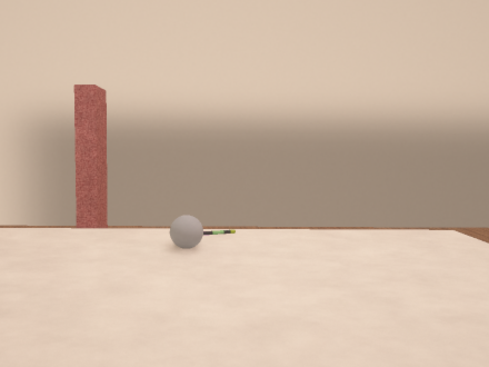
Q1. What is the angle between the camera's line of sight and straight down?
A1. Approximately 85 deg.

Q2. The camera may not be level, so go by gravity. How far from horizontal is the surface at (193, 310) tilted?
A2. Approximately 0 deg.

